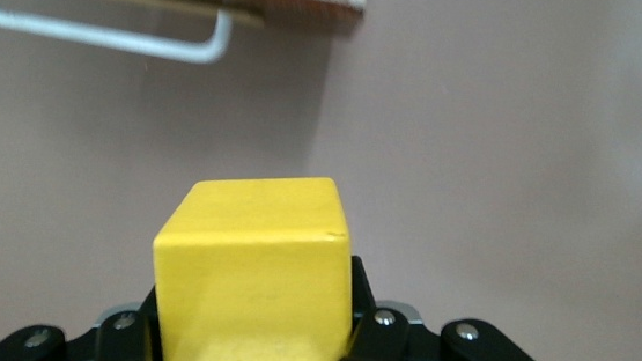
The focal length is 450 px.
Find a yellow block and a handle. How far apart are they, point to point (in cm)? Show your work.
Yellow block: pixel (252, 269), depth ≈ 11.6 cm
Handle: pixel (208, 51), depth ≈ 33.8 cm
Gap in the image plane ≈ 10.3 cm
Depth gap = 33.8 - 11.6 = 22.2 cm
Total distance = sqrt(gap in the image plane^2 + depth gap^2) = sqrt(10.3^2 + 22.2^2) = 24.5 cm
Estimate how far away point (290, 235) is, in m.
0.12
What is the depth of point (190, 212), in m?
0.13
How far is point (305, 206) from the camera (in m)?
0.14
